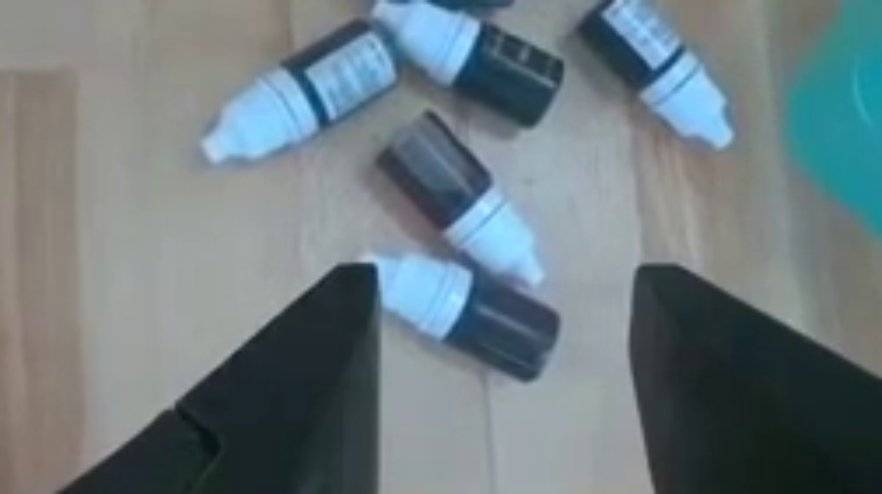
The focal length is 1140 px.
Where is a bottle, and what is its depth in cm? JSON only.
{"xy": [330, 82], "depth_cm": 26.4}
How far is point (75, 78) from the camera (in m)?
0.27
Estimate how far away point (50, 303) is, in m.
0.26
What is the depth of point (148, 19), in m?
0.28
